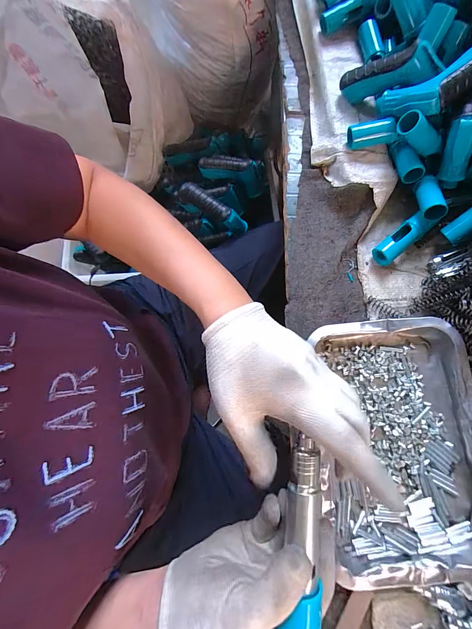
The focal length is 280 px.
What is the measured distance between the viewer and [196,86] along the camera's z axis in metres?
0.693

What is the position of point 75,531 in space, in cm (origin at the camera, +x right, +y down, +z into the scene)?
(-10.5, 14.4, 24.0)

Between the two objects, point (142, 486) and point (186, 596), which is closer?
point (186, 596)

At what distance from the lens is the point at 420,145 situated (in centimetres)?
30.2

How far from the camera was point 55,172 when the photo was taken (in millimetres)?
255

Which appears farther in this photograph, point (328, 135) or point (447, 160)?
point (328, 135)

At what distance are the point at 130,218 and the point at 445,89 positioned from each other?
381 mm

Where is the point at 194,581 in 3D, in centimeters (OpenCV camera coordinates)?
(-2.3, 18.7, 24.2)

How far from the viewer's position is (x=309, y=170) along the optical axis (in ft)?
1.257

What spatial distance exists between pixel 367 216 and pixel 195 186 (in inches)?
12.16

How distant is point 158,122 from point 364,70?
45.5 centimetres

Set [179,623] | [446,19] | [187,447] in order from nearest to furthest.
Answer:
1. [179,623]
2. [446,19]
3. [187,447]

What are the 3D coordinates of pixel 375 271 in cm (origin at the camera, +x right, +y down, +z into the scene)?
(19.7, -6.4, 36.1)

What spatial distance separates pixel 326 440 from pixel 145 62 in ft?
2.388

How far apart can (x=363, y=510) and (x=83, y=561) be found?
26.1 cm

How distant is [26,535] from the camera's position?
0.215m

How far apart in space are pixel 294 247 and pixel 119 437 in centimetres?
28.3

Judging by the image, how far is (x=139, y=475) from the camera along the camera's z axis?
29.0cm

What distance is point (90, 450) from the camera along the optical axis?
25.7cm

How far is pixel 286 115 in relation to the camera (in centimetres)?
41.1

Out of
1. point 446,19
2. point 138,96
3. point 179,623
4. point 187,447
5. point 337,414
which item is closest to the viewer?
point 337,414

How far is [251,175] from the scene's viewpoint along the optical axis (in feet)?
1.832
